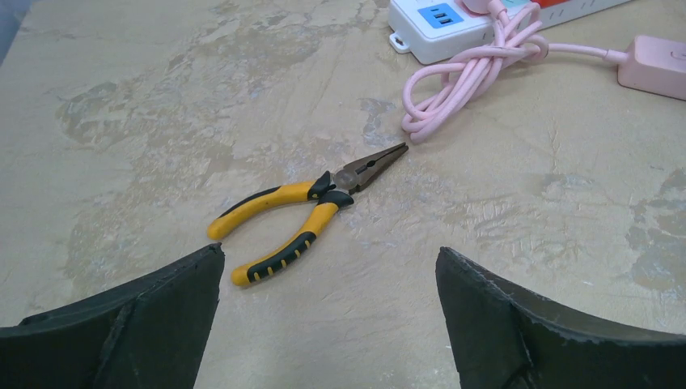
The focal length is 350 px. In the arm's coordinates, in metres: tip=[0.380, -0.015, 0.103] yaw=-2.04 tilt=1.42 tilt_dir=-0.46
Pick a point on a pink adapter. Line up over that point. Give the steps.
Pink adapter: pixel (651, 64)
Spot straight below the gripper: (340, 310)
Error right in the picture ≈ 0.270 m
Error up in the picture ≈ 0.200 m
Picture right, in the arm's axes = (cos(yaw), sin(yaw)) = (cos(-2.04), sin(-2.04)) = (-0.452, -0.892)
Picture up, in the arm's axes = (-sin(yaw), cos(yaw)) = (0.892, -0.452)
Move = error right × picture right + error up × picture up = 0.270 × (-0.452, -0.892) + 0.200 × (0.892, -0.452) = (0.056, -0.331) m
Target = tip + move = (0.380, -0.015) + (0.056, -0.331) = (0.436, -0.346) m
Length of the move = √(0.056² + (-0.331)²) = 0.336 m
Lined up before moving (within 0.02 m)? 0.336 ≥ 0.02, so no
